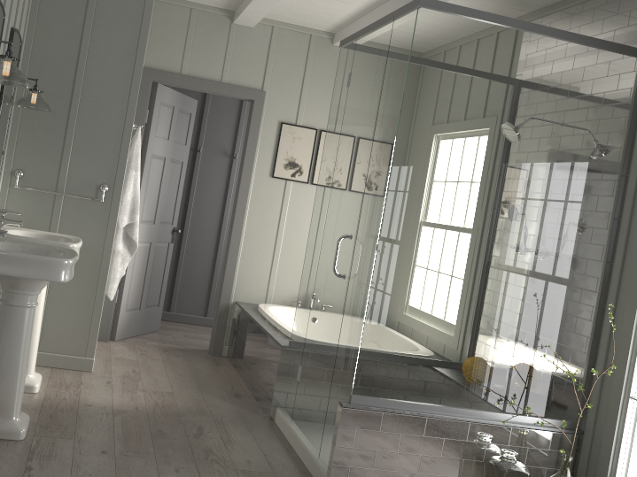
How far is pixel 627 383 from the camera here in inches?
146

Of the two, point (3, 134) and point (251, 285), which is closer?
point (3, 134)

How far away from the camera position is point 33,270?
3.47 m

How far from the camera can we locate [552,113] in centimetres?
382

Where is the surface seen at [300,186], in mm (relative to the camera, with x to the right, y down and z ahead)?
(-148, -434, 6484)

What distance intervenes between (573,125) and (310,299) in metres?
1.71

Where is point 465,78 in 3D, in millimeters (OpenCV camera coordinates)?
(687, -751, 3690)

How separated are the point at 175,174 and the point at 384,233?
3521 mm

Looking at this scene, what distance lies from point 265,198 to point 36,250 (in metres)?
2.72

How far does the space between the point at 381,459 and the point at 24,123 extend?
10.0 feet

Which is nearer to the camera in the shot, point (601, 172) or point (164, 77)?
point (601, 172)

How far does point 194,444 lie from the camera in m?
4.08

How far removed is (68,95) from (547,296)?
3172 mm

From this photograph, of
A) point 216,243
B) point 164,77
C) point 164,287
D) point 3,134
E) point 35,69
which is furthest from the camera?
point 216,243

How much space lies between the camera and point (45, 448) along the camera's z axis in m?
3.63

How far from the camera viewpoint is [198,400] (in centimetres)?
495

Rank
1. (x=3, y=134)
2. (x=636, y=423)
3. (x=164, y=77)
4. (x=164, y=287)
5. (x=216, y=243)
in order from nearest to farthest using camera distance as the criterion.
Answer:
(x=636, y=423), (x=3, y=134), (x=164, y=77), (x=164, y=287), (x=216, y=243)

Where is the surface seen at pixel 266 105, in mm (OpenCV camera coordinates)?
(-427, -1086, 6351)

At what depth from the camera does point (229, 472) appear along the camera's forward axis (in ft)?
12.4

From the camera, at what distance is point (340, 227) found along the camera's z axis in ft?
13.8

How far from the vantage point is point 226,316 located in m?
6.38

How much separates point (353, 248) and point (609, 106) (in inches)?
56.3

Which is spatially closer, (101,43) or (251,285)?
(101,43)
